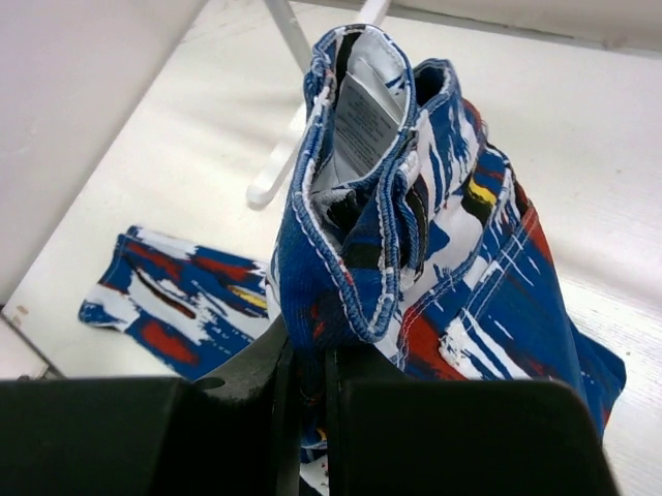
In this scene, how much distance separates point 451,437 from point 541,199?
472mm

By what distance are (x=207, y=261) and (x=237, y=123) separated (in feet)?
0.74

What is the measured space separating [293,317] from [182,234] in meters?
0.54

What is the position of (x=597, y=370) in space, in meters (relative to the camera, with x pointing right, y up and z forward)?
(0.239, -0.108, 0.366)

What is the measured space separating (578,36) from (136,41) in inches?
26.70

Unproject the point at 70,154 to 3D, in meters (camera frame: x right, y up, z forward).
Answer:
(-0.443, 0.163, 0.683)

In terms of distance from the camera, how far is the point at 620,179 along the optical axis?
423 mm

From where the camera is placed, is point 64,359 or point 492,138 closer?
point 492,138

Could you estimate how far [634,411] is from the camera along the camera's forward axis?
0.36 metres

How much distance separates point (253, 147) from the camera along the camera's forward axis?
0.60m

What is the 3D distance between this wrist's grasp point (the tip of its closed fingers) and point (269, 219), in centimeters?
41.7

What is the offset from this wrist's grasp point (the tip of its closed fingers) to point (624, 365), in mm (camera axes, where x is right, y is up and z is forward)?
(272, -86, 221)

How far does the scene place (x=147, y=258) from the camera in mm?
603

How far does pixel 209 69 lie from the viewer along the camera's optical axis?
696 millimetres

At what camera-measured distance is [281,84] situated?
0.63m

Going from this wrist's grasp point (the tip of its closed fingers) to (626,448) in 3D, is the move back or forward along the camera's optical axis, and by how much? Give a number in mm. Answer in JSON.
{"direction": "forward", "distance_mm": 203}

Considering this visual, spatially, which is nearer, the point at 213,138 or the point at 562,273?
the point at 562,273

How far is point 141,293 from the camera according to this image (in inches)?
23.16

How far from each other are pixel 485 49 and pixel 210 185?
424 mm

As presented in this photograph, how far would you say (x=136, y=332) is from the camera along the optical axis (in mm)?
568

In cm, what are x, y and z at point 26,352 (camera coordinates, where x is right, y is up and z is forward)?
(-47.6, -15.8, 62.7)

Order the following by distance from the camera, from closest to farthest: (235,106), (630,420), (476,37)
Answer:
1. (630,420)
2. (476,37)
3. (235,106)

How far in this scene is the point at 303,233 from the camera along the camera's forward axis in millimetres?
96

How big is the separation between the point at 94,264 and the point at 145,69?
35.9 cm

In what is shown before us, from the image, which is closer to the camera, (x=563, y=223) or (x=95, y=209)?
(x=563, y=223)

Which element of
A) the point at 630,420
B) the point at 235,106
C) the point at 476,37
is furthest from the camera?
the point at 235,106

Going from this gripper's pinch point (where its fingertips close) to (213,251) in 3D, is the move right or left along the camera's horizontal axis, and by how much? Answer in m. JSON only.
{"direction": "left", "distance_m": 0.160}
